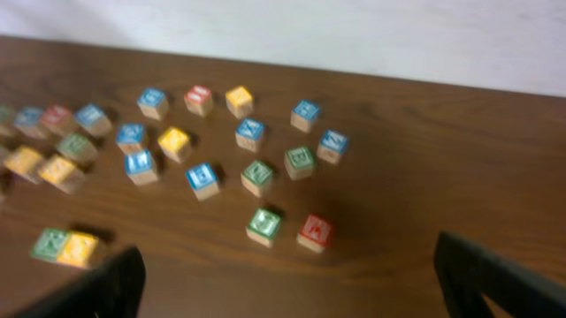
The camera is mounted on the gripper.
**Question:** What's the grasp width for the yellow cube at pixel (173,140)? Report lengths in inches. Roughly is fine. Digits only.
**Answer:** 2

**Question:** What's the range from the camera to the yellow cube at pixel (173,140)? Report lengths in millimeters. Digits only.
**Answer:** 386

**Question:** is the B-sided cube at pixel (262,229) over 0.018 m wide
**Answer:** yes

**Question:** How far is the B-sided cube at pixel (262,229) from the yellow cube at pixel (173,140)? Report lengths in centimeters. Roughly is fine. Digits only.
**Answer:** 17

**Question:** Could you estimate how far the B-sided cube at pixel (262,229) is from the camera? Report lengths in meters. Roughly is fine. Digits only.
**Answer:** 0.33

